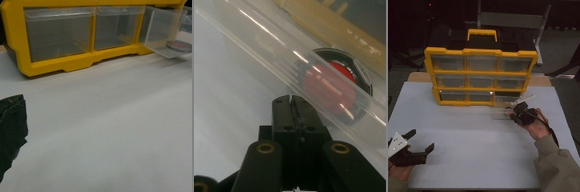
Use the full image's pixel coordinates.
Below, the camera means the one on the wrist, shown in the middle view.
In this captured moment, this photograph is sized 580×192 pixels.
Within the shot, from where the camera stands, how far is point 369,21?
17.7cm

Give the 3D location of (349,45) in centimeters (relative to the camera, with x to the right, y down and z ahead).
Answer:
(5.2, -4.4, 19.5)

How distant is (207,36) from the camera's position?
0.197 m

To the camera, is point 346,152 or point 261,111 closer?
point 346,152

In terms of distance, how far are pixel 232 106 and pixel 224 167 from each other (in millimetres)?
50

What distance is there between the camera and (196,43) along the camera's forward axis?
0.631 ft

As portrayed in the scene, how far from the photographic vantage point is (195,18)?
20.1 centimetres

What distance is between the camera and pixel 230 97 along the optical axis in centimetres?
18.1

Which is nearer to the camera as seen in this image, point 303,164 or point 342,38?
point 303,164

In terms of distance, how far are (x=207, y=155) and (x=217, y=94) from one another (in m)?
0.051

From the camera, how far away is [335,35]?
0.641 feet

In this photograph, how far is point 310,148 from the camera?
7.9cm

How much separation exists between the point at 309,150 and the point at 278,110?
0.086 feet

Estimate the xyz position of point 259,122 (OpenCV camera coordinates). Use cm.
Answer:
(-2.6, 2.2, 17.8)

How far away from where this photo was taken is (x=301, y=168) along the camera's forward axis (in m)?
0.079

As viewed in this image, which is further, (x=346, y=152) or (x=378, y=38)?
(x=378, y=38)

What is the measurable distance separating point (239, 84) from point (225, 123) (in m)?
0.036
